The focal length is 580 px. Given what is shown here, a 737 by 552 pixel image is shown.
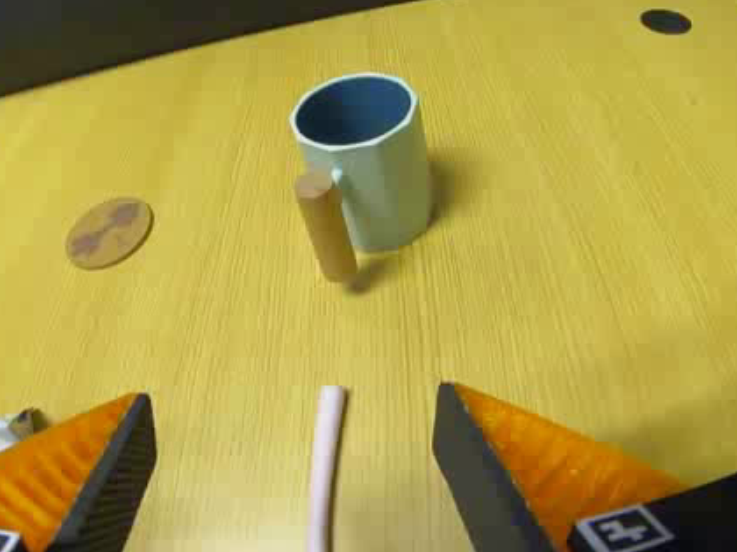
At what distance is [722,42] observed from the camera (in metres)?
0.415

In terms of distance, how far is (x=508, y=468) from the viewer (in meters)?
0.113

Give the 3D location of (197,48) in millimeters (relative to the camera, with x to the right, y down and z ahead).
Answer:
(-206, -311, 607)

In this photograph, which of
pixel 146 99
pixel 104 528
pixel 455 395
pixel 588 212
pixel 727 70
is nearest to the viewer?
pixel 104 528

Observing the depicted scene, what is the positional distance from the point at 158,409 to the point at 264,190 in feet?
0.675

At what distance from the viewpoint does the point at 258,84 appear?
1.723ft

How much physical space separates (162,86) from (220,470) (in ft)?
1.560

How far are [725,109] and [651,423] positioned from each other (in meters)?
0.289

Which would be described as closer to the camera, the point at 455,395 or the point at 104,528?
the point at 104,528

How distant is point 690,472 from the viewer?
0.236 m

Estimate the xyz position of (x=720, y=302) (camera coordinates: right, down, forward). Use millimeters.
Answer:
(207, 29, 286)

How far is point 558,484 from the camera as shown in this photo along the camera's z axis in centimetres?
10.6

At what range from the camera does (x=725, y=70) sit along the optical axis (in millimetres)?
393

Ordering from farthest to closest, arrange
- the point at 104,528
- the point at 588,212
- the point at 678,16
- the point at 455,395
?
the point at 678,16
the point at 588,212
the point at 455,395
the point at 104,528

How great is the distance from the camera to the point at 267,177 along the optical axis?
0.433 meters

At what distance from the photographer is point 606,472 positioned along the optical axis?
0.108m

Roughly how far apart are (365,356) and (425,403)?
0.159 feet

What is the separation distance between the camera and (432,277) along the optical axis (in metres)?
0.346

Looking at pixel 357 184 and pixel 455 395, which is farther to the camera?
pixel 357 184

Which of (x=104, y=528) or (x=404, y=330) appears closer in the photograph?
(x=104, y=528)

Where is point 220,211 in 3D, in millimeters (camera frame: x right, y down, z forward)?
(-113, -55, 419)

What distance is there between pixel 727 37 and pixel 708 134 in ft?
0.558

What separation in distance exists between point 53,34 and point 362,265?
545mm
